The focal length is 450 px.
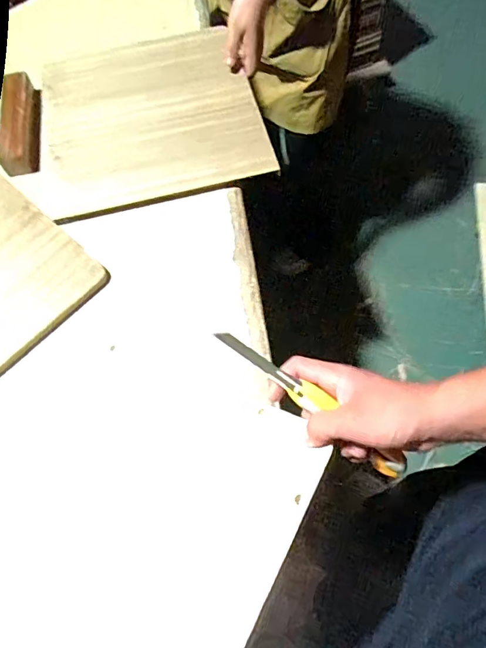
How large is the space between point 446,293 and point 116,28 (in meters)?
1.283

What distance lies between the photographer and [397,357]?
154.6 cm

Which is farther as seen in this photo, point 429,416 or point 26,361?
point 26,361

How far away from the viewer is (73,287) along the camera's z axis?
62.8 cm

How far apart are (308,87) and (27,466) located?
0.984 m

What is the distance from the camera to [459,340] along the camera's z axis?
5.062 ft

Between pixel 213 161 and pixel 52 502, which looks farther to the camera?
pixel 213 161

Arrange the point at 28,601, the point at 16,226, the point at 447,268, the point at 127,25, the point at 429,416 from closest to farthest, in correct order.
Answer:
1. the point at 429,416
2. the point at 28,601
3. the point at 16,226
4. the point at 127,25
5. the point at 447,268

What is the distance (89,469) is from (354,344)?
1.227 metres

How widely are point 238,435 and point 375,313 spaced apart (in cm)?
117.2

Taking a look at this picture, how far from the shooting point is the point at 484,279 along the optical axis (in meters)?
1.467

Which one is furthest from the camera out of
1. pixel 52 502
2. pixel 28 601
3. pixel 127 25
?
pixel 127 25

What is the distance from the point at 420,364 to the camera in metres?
1.519

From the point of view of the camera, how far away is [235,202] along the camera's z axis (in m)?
0.681

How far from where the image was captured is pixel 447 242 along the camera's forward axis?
1.551m

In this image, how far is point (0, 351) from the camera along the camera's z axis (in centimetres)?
61.1

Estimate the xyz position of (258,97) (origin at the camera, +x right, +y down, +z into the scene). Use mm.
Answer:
(41, -591, 1163)

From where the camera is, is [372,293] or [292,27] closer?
[292,27]

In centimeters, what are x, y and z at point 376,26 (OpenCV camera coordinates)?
(51.4, -114.5, 171.4)

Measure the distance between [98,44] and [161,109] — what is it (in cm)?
32.9

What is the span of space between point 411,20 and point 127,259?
1.717 meters

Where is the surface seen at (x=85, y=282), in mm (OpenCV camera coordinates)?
(-221, -58, 625)

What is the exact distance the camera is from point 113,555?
0.484 m
